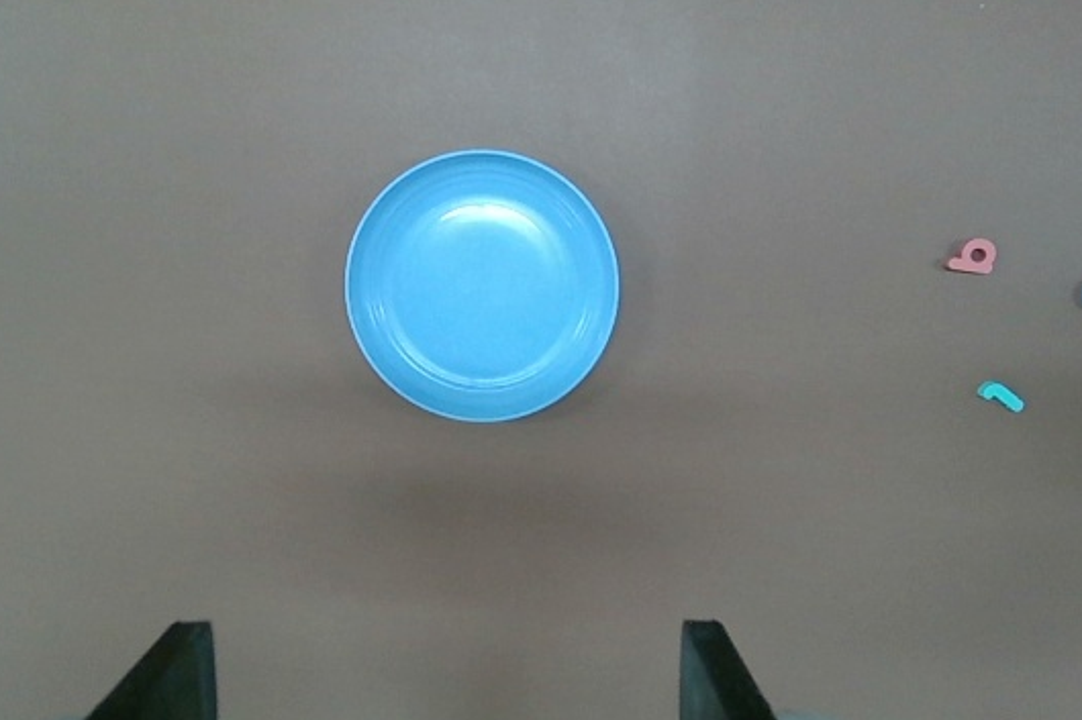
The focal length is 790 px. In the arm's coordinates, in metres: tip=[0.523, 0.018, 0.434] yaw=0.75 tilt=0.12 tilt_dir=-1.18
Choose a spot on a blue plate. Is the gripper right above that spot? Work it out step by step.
Blue plate: at (482, 315)
Spot straight below the gripper: (511, 307)
Error right in the image ≈ -0.021 m
Error up in the image ≈ -0.005 m
Image right, in the arm's axes = (cos(yaw), sin(yaw)) = (cos(0.75), sin(0.75)) = (0.732, 0.682)
Image up, in the arm's axes = (-sin(yaw), cos(yaw)) = (-0.682, 0.732)
Move = error right × image right + error up × image up = -0.021 × (0.732, 0.682) + (-0.005) × (-0.682, 0.732) = (-0.012, -0.018) m
Goal = tip + move = (0.523, 0.018) + (-0.012, -0.018) = (0.511, 0.000) m
Length of the move = √((-0.012)² + (-0.018)²) = 0.022 m
Lined up (within 0.02 m)? 0.022 ≥ 0.02, so no
